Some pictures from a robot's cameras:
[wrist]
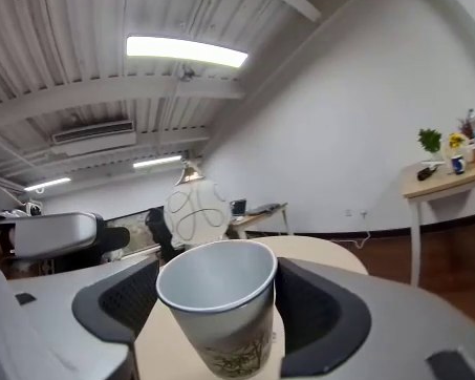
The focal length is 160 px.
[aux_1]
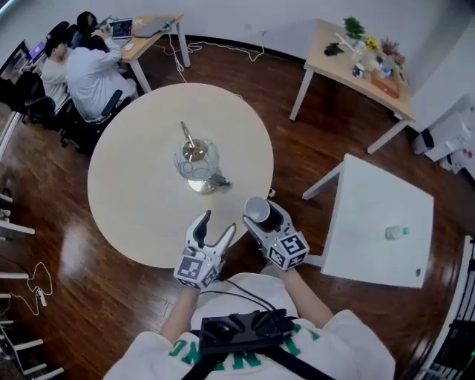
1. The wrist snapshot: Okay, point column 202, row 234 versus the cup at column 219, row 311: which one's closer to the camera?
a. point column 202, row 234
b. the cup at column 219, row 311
b
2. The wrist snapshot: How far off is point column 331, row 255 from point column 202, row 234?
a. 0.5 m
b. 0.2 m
a
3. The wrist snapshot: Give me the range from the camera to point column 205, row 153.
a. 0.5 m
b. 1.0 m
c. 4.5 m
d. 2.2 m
c
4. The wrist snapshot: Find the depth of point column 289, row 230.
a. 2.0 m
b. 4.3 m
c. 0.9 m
a
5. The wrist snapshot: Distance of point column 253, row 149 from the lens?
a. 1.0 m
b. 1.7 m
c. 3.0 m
c
